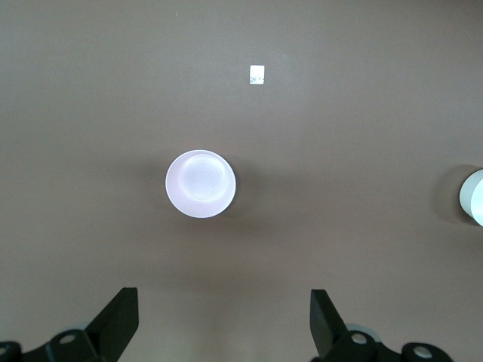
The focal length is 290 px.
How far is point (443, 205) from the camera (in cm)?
56.7
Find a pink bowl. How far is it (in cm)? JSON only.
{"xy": [201, 183], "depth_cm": 53.8}
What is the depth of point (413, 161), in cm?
54.3
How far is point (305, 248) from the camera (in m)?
0.582
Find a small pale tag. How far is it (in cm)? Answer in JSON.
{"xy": [256, 74], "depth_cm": 49.6}
